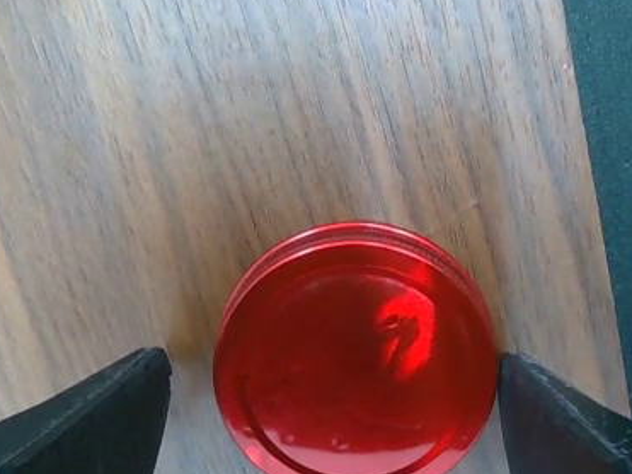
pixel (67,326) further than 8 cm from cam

Yes

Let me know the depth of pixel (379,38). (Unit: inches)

5.5 in

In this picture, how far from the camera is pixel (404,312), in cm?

13.5 cm

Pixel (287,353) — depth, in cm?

13.8 cm

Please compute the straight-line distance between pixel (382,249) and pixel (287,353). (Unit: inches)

1.1 in

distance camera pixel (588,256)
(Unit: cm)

14.6 cm

